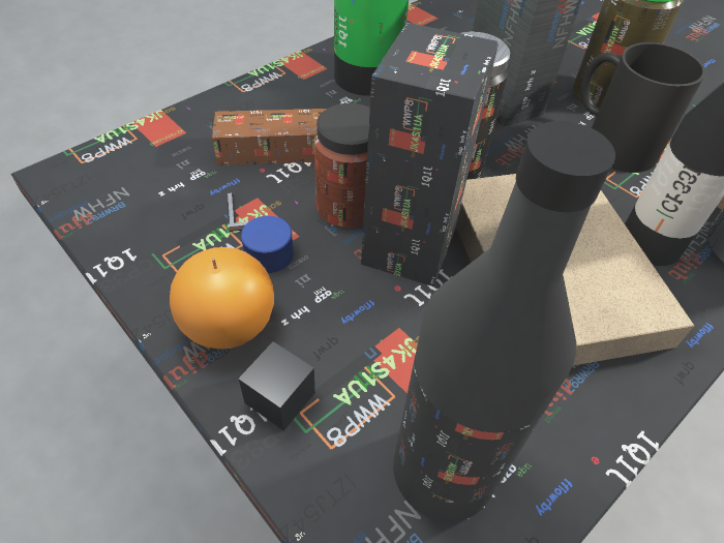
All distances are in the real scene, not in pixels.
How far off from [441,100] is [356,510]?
11.50 inches

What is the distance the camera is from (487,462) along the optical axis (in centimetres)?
32.9

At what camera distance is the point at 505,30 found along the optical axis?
0.643 metres

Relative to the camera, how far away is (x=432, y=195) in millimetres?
462

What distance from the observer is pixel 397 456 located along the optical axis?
40.9cm

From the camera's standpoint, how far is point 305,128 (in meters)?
0.626

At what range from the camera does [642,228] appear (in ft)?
1.820

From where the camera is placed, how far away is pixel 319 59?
0.785 m

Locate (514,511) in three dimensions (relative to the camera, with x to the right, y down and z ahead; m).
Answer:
(0.109, 0.171, 0.420)

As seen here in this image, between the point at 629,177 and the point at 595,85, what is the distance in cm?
13.2

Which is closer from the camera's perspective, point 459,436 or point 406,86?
point 459,436

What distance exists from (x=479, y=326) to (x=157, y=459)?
1043 mm

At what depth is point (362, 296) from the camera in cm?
53.6

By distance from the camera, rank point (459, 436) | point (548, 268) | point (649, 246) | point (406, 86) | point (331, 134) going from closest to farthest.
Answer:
point (548, 268), point (459, 436), point (406, 86), point (331, 134), point (649, 246)

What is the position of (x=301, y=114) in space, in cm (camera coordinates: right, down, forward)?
(-6.7, -17.4, 64.2)

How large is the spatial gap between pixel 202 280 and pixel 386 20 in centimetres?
39.5

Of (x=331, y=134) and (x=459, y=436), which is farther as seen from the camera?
(x=331, y=134)
